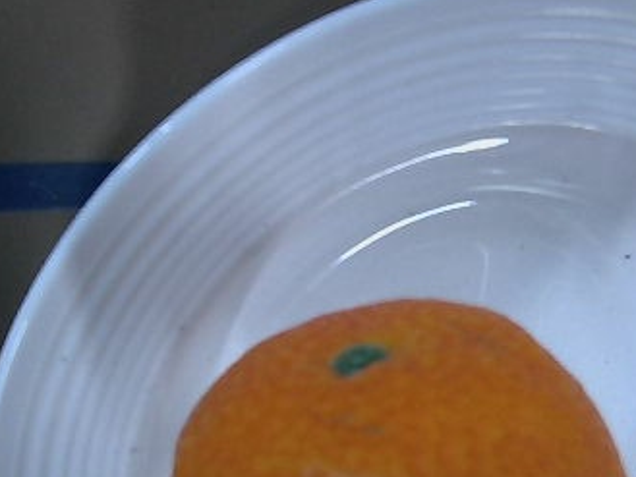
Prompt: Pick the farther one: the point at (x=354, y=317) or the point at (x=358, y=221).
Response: point at (x=358, y=221)

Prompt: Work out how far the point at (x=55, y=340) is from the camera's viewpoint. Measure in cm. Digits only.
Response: 16.1

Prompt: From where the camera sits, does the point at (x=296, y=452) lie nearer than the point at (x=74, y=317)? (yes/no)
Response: Yes

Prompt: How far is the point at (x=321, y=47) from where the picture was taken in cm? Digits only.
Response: 15.6

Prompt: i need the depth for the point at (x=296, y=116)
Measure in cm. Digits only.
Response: 16.1

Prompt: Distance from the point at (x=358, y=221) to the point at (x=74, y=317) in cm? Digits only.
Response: 5.9

